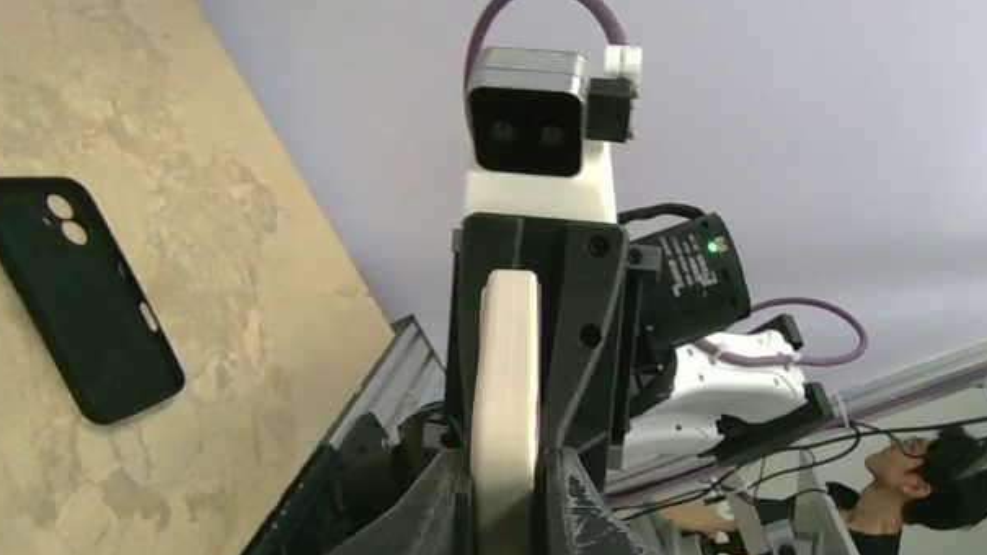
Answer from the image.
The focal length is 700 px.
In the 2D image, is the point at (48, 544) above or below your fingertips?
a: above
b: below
b
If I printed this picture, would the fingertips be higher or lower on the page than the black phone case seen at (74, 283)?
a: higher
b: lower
b
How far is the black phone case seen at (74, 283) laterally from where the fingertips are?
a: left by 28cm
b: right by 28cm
a
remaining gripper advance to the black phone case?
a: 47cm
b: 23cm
b
